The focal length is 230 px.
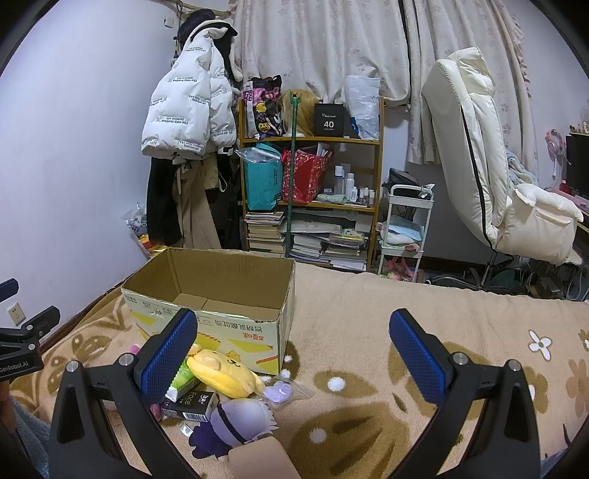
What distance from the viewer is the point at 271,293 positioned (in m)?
0.389

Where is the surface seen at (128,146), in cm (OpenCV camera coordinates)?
(-92.8, -55.3, 94.1)

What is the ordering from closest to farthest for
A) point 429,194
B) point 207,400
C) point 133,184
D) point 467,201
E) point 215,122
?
point 207,400 → point 467,201 → point 429,194 → point 215,122 → point 133,184

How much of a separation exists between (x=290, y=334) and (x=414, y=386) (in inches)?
8.56

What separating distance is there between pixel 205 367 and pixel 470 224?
3.058 ft

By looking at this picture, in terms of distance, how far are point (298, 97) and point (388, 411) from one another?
46.21 inches

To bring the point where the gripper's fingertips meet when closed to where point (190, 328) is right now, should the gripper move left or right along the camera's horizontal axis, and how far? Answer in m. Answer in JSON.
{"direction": "left", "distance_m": 0.049}

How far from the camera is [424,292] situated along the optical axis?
17.92 inches

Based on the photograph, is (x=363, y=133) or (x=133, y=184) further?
(x=133, y=184)

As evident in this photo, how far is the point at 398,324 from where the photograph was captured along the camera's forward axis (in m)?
0.092

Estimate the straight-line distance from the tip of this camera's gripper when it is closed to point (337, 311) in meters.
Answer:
0.305

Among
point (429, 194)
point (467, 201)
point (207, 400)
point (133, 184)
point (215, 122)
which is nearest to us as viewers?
point (207, 400)

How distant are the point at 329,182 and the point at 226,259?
3.213 ft

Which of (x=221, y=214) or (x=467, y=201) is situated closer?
(x=467, y=201)

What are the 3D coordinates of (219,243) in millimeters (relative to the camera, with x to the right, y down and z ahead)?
(-402, -7, 1206)

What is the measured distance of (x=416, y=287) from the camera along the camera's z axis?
0.473 meters

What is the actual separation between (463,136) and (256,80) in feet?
2.984

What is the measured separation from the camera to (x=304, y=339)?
0.348 meters

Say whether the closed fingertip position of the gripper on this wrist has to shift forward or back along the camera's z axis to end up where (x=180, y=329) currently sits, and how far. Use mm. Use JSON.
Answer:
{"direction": "back", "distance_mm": 44}

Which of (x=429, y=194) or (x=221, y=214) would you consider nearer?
(x=429, y=194)

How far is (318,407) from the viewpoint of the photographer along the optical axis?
0.775 ft

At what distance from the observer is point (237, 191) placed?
1.254 metres

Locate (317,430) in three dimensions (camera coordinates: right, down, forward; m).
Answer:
(0.030, 0.224, 0.206)

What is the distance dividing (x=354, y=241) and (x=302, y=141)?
1.865 feet

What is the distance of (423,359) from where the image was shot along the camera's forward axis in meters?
0.067

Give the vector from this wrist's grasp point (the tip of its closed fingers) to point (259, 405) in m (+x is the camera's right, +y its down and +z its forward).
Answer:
(-0.040, 0.147, 0.080)

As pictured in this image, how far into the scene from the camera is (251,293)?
39.6 cm
